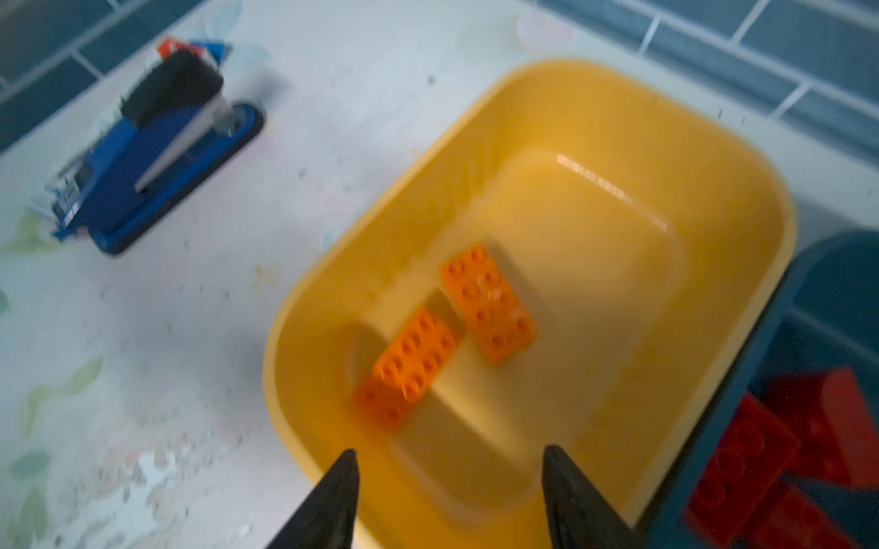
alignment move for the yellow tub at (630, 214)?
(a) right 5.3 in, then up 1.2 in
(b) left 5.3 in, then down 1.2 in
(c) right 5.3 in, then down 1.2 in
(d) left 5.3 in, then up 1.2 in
a
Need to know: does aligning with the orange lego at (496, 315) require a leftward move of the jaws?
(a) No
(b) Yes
a
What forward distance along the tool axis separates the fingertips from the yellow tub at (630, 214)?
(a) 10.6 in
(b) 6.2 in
b
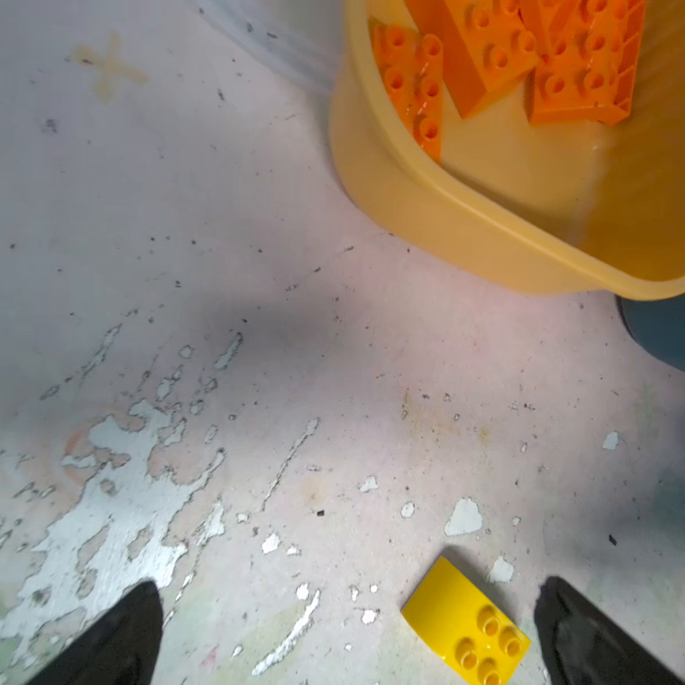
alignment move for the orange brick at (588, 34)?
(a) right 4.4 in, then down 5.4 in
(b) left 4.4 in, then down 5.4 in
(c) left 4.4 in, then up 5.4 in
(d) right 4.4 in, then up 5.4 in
d
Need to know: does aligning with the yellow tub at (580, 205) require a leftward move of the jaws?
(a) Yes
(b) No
b
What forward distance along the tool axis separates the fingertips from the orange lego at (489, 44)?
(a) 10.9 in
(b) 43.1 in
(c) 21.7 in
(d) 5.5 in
d
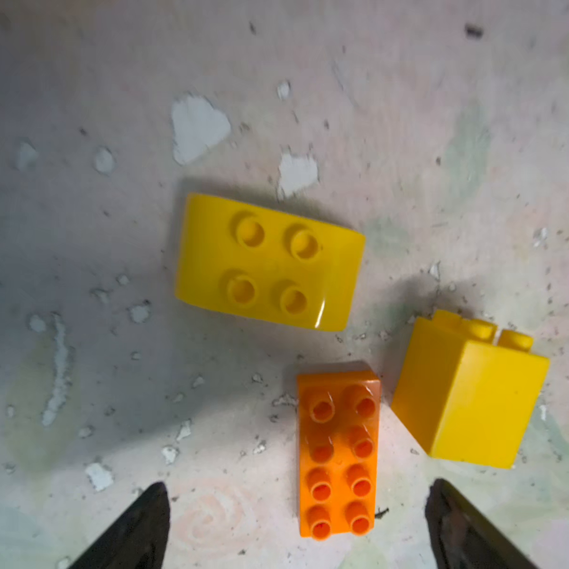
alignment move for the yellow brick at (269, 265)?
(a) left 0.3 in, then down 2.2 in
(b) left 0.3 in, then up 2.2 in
b
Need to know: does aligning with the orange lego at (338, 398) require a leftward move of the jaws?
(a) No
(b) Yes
a
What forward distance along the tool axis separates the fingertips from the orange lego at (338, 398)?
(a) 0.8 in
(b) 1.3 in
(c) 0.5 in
b
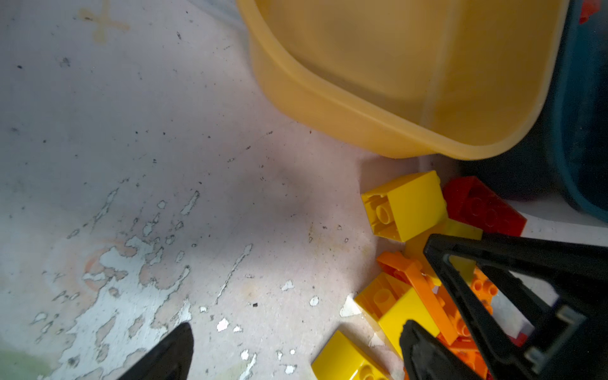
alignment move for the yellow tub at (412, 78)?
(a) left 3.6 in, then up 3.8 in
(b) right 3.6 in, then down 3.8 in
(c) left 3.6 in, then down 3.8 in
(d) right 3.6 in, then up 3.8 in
d
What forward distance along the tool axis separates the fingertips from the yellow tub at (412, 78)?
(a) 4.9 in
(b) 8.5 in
a
